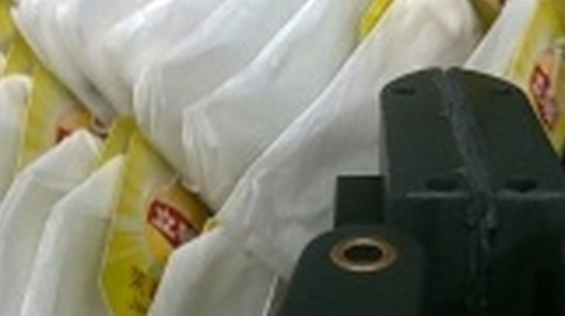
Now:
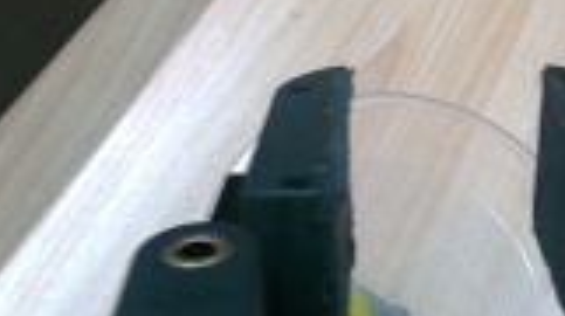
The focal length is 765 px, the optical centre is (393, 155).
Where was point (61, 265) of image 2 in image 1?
out of view
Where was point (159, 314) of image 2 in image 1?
on the gripper
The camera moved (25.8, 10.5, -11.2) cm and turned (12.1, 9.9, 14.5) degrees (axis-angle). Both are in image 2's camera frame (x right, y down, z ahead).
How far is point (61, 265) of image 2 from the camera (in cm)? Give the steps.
In image 1: out of view, so can't triangulate
Depth by eye ≈ 22.2 cm
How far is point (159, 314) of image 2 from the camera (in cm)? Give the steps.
In image 1: it moves with the camera, so can't triangulate
Depth by eye ≈ 6.8 cm
